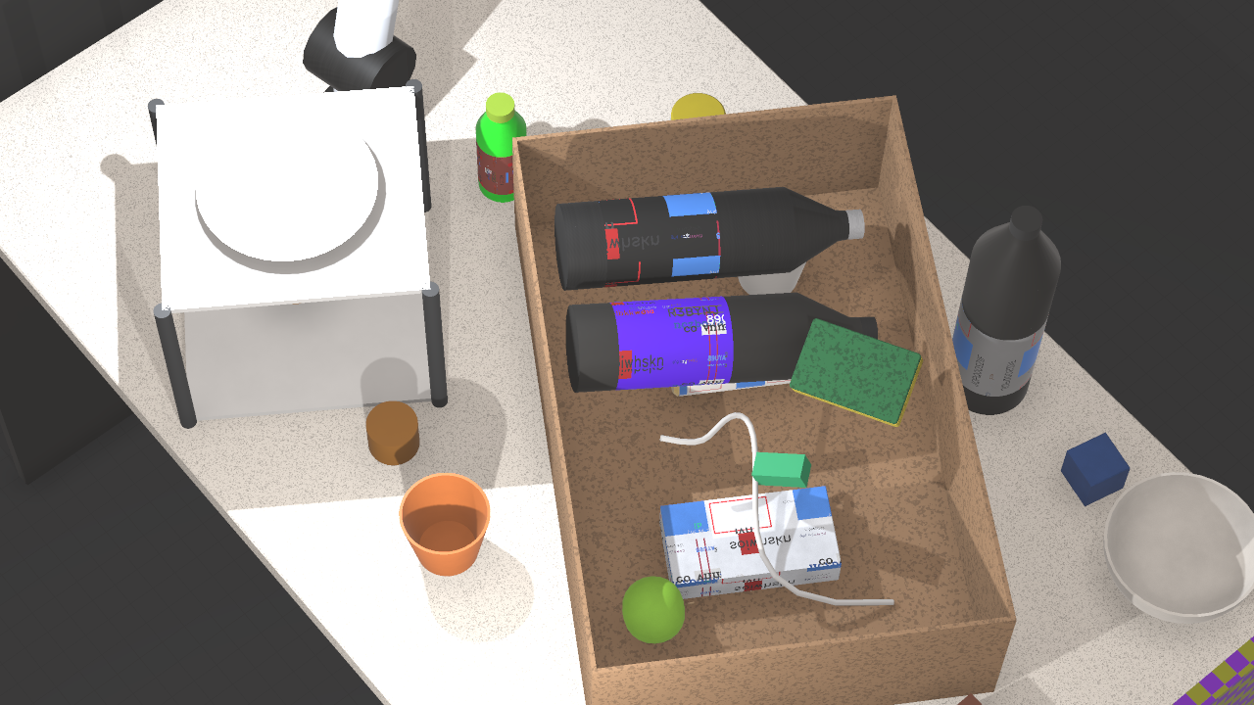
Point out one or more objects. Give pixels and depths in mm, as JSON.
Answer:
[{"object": "bottle", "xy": [694, 236], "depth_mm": 2928}]

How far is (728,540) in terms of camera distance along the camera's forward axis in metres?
2.914

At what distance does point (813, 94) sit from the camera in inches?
164.39

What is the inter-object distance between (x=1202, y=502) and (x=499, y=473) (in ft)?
2.338

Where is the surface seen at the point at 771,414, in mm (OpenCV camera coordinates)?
(150, 64, 3028)

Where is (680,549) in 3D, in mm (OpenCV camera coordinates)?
(53, 196, 2909)

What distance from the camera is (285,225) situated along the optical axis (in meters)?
2.867

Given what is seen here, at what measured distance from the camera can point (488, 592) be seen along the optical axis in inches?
115.17

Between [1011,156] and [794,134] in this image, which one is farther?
[1011,156]

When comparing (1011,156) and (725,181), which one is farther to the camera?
(1011,156)

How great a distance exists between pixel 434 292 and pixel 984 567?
59.6 centimetres

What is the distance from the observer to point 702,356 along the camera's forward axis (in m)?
2.906

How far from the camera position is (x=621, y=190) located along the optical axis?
10.173 ft

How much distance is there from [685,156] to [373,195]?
0.367m

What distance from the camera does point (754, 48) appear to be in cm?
421.4

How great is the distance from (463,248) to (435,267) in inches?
1.52

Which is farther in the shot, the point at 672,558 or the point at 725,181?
the point at 725,181

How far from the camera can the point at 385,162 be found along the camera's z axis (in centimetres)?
291.0
